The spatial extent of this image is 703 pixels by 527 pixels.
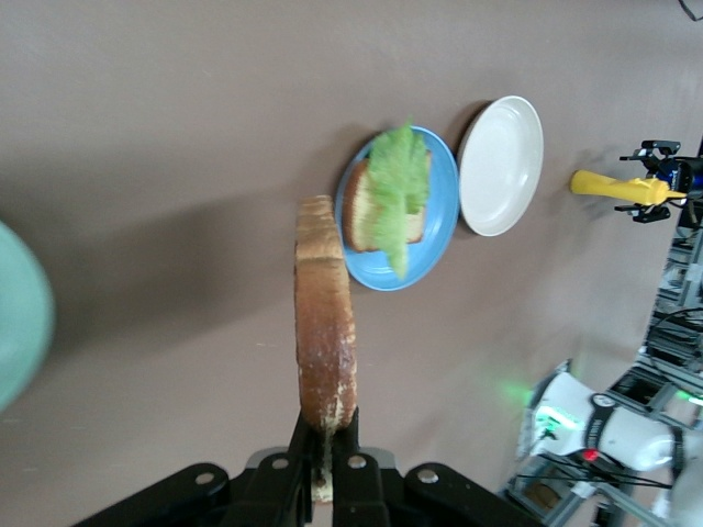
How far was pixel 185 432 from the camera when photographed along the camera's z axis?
1.447 ft

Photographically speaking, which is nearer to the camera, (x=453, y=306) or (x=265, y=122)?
(x=265, y=122)

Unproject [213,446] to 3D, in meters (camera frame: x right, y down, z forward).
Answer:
(-0.157, 0.197, 0.469)

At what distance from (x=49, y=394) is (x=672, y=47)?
4.070ft

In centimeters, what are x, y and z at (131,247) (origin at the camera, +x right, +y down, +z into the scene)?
(-18.9, -1.8, 35.8)

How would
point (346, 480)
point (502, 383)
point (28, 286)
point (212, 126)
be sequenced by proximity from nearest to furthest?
point (346, 480) → point (28, 286) → point (212, 126) → point (502, 383)

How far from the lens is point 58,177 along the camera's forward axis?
1.025ft

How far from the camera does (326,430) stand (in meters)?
0.133

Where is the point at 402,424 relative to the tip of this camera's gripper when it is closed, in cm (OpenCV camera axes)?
(8.7, 19.0, 52.3)

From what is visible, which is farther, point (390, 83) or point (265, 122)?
point (390, 83)

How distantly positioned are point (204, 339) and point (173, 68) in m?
0.248

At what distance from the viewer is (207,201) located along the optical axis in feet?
1.272

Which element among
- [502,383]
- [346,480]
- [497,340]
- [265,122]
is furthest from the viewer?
[502,383]

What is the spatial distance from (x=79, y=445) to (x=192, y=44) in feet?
1.184

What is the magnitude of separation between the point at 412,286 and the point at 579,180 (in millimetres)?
437

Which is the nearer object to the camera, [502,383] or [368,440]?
[368,440]

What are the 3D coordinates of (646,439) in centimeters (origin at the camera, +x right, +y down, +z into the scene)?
(60.4, 35.6, 87.5)

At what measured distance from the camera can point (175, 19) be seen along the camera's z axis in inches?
13.02

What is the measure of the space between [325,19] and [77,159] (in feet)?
0.843

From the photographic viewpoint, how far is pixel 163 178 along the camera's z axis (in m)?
0.359

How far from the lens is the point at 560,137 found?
73.5cm

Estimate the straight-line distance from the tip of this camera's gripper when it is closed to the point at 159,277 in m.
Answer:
0.277

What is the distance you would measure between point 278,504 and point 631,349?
162.6 centimetres

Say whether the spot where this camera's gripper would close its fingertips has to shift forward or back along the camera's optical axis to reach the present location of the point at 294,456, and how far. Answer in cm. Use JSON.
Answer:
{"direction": "back", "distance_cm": 4.3}

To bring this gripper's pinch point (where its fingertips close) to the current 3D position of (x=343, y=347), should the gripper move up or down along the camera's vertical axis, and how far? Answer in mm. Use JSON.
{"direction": "up", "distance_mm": 39}

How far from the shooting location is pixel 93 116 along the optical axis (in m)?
0.316

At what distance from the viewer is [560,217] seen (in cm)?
81.8
